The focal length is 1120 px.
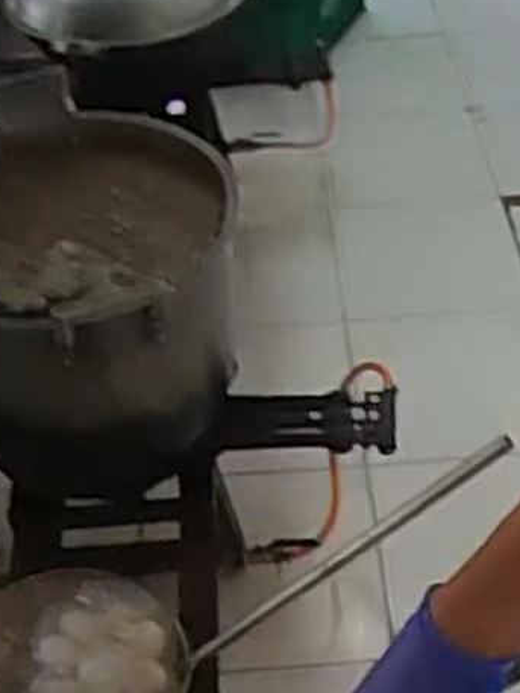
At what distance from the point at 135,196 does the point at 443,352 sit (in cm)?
89.1

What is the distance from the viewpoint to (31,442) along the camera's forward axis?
1.289m

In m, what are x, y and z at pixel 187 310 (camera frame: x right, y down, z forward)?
(-0.077, -0.038, 1.199)

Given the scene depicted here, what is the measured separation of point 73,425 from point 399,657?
0.771 m

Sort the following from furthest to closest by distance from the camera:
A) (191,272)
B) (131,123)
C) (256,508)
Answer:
(256,508)
(131,123)
(191,272)

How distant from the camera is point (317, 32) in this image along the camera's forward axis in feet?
8.538

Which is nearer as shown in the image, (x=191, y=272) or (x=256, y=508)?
(x=191, y=272)

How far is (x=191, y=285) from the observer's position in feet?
3.969

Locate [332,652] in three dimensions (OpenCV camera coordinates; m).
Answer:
(0.105, 0.443, 1.597)

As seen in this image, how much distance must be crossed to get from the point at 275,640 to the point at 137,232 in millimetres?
640

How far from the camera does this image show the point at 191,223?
127.9 centimetres

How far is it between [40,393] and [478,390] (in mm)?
1081

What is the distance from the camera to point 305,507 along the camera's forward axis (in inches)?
73.79

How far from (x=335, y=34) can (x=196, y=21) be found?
749mm

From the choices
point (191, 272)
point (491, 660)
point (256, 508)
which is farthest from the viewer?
point (256, 508)

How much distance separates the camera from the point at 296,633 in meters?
1.573

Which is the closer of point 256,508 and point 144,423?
point 144,423

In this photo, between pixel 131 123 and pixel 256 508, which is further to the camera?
pixel 256 508

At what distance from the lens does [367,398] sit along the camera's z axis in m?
1.533

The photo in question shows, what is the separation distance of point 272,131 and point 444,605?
1.806 metres

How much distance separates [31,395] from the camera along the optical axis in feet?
3.985

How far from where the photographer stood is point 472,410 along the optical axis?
2077mm

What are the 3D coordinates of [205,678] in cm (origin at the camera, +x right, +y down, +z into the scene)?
(-6.3, 38.3, 127.8)
